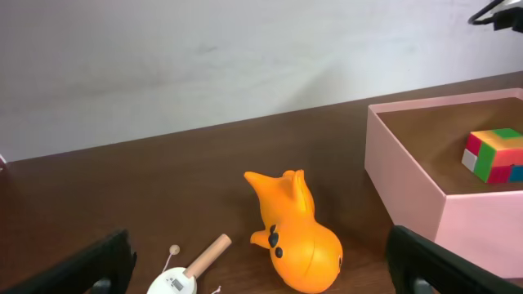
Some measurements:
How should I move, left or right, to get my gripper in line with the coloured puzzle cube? right
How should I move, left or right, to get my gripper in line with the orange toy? right
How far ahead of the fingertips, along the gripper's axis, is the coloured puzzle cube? around 0.20 meters
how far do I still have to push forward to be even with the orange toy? around 0.09 meters
